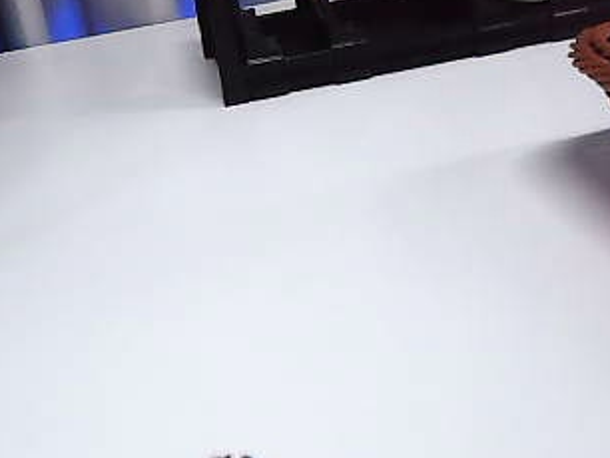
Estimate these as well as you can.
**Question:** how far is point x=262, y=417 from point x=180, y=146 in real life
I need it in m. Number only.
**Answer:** 0.249

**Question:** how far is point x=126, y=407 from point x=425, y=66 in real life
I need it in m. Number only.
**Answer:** 0.345

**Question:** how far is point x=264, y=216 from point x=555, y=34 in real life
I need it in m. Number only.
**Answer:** 0.266

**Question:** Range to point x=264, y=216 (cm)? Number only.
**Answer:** 43.5

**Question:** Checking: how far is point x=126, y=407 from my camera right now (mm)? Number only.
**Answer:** 318

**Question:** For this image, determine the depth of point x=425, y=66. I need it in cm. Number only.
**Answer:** 58.7

